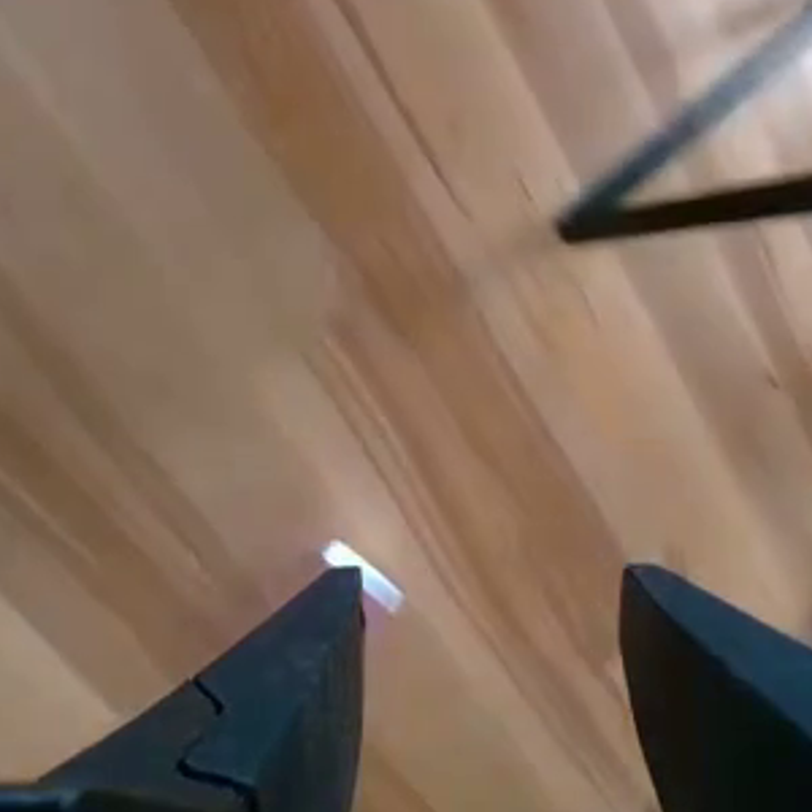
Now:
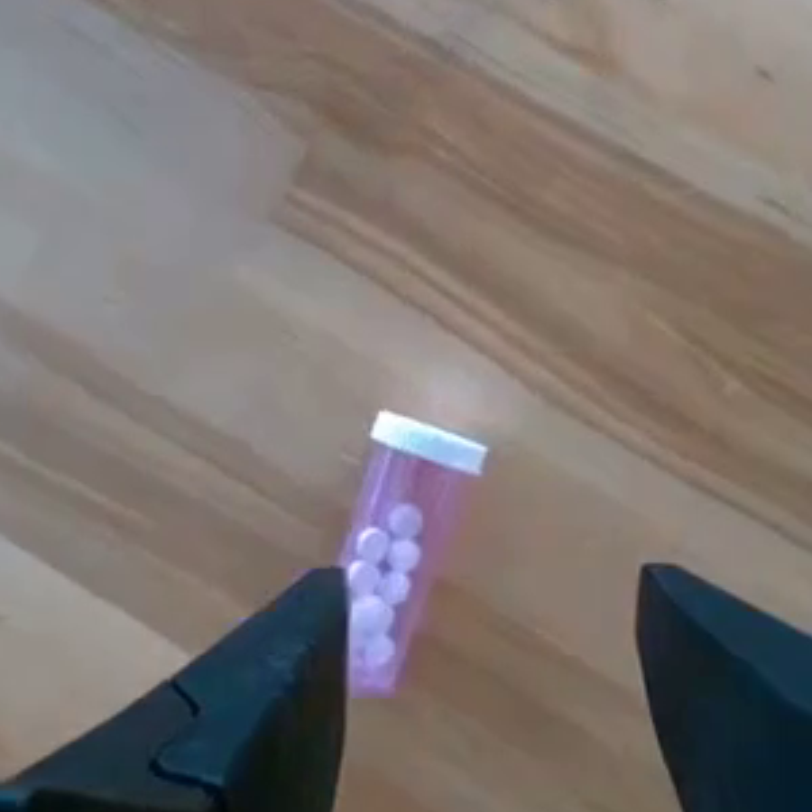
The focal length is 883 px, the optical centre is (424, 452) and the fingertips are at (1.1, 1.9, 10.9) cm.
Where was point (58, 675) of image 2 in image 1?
out of view
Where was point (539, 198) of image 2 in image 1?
[477, 419]
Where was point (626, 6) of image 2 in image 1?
[574, 314]
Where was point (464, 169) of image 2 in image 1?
[440, 375]
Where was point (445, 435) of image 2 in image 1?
[374, 572]
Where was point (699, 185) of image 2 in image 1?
[566, 453]
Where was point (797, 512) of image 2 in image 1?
[539, 687]
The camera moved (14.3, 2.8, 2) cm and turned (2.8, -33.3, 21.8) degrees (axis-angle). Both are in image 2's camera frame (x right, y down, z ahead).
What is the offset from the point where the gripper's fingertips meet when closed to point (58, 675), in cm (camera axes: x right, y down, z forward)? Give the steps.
Same point in image 1: out of view, so can't triangulate
Depth by eye: about 22.6 cm
Right of the camera = (x - centre x) * depth / focal length = (58 - 424) * 22.6 / 883 = -9.4 cm
Down from the camera = (y - centre y) * depth / focal length = (675 - 452) * 22.6 / 883 = 5.7 cm
Offset = (right, down, depth) - fingertips = (-9.4, 5.7, 22.6) - (1.1, 1.9, 10.9) = (-10.5, 3.8, 11.7) cm
Between the fingers? no
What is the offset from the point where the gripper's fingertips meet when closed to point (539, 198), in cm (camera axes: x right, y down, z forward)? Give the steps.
Same point in image 1: (477, 419)
Lens distortion: small
Corrected for the turn = (477, 419) rotated by (-2.8, 33.3, -21.8) degrees = (1053, 324)
Disparity in x = 1053 - 539 = 514 px
Pixels from centre = 1053 - 424 = 629 px
Depth = (focal length * move right - pixels from centre * move ahead) / disparity = (883 * 14.3 - 629 * 2) / 514 = (12626.9 - 1258) / 514 = 11368.9 / 514 = 22.1 cm
Right of the camera = (x - centre x) * depth / focal length = (539 - 424) * 22.1 / 883 = 2.9 cm
Down from the camera = (y - centre y) * depth / focal length = (198 - 452) * 22.1 / 883 = -6.4 cm
Offset = (right, down, depth) - fingertips = (2.9, -6.4, 22.1) - (1.1, 1.9, 10.9) = (1.8, -8.3, 11.2) cm
Between the fingers? no
